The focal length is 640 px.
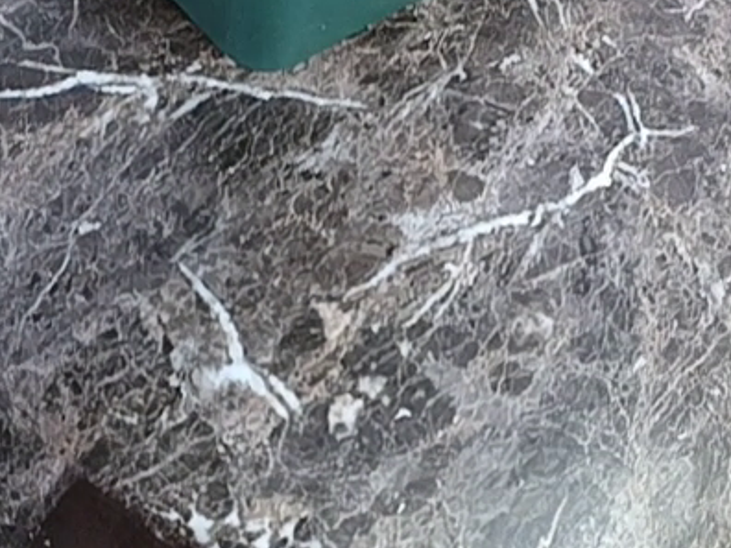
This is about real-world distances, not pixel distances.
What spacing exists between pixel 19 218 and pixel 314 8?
0.464ft

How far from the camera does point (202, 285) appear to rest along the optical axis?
0.23m

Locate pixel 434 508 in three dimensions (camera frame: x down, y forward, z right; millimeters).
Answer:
(87, 226, 27)

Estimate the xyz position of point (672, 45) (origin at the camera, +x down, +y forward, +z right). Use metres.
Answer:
(-0.139, 0.343, 0.191)

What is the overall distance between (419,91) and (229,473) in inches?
7.27

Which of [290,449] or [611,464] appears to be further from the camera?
[611,464]

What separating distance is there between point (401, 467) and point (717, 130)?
0.879 feet

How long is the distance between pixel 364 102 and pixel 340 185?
0.143ft

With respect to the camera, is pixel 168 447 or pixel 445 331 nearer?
pixel 168 447

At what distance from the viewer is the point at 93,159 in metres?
0.24

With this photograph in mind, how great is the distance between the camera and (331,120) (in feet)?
0.88

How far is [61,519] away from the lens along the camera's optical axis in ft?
0.62

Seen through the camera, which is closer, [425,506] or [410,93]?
[425,506]

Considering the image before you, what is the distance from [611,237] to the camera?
28.4cm

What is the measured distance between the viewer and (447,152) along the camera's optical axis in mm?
276

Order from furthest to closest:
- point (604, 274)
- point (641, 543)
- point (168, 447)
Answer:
point (604, 274), point (641, 543), point (168, 447)

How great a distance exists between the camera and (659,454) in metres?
0.26

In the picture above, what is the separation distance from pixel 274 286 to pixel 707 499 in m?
0.22

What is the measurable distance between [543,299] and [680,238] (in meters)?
0.09

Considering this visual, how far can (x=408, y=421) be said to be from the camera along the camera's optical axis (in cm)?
23.5

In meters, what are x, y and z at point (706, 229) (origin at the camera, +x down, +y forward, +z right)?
(-0.024, 0.302, 0.180)

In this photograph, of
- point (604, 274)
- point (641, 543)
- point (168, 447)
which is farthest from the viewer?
point (604, 274)

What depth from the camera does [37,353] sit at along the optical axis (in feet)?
0.69
